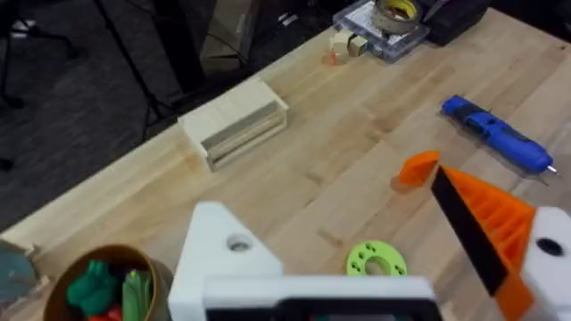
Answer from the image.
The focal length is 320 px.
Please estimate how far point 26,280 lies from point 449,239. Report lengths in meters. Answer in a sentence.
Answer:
A straight line from point 26,280 to point 449,239 would be 0.642 metres long.
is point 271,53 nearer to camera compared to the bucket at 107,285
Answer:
no
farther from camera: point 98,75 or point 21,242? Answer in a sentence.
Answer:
For point 98,75 versus point 21,242, the deeper object is point 98,75.
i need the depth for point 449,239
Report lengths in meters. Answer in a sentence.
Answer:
From the viewpoint of this photo, point 449,239 is 0.521 metres away.
